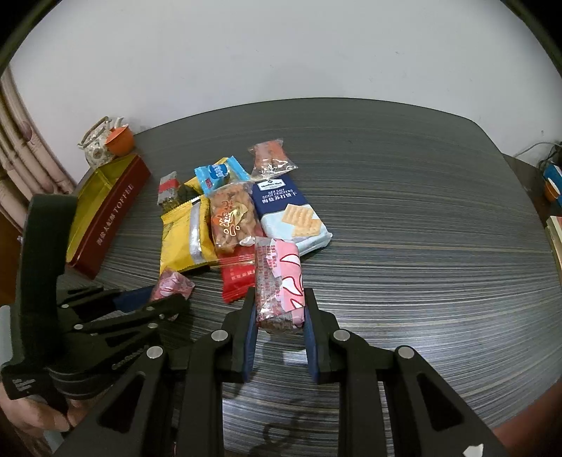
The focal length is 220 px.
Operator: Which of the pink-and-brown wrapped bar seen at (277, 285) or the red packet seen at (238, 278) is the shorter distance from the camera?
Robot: The pink-and-brown wrapped bar
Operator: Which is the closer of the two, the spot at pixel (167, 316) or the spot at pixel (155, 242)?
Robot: The spot at pixel (167, 316)
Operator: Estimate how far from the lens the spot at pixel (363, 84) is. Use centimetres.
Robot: 35.2 cm
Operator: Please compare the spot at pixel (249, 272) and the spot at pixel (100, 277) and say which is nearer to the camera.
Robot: The spot at pixel (249, 272)
